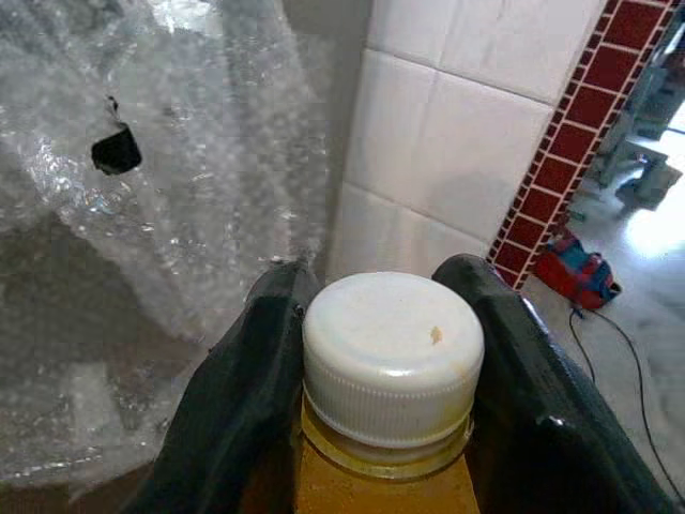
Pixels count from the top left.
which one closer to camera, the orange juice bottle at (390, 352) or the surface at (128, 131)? The orange juice bottle at (390, 352).
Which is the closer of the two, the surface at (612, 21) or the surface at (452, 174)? The surface at (612, 21).
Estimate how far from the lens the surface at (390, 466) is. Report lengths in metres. Around 0.066 m.
